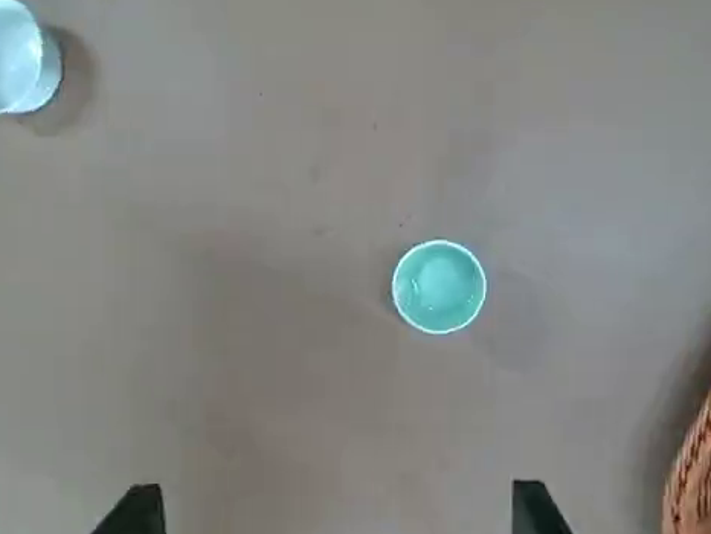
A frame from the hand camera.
Prompt: I want to know how far the surface at [270, 397] is from the surface at [225, 170]. I need it in m.
Response: 0.240

Prompt: I'm checking: the surface at [382, 165] further than 0.4 m from the camera? Write 1 for yes and 0 for no.
Response: 1

Prompt: Could you estimate how far the surface at [516, 19] is from the camera? I need it in m.
Response: 0.547

Prompt: What depth does the camera see the surface at [270, 397] at? I need it in m.
Response: 0.612

Prompt: Determine the distance from the surface at [466, 102] to the surface at [382, 165]. I need it in m.
Response: 0.099

Prompt: distance from camera to the surface at [531, 45]? I need it in m.
Response: 0.544

